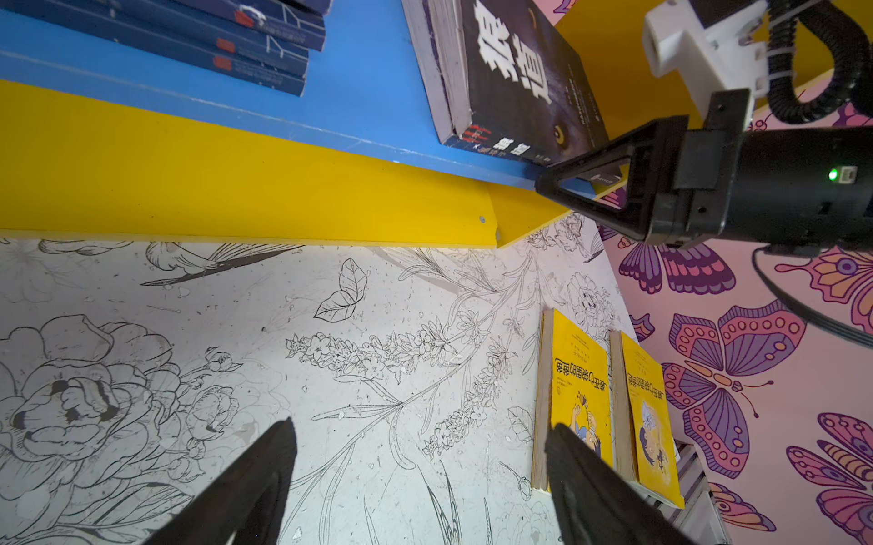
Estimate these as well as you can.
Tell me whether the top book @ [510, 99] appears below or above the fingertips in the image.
above
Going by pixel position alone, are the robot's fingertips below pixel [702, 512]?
no
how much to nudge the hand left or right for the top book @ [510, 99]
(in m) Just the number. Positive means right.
+0.07
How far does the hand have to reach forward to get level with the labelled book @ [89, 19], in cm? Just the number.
7
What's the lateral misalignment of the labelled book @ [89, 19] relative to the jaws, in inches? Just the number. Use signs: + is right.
-5
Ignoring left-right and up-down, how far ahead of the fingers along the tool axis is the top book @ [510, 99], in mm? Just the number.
183
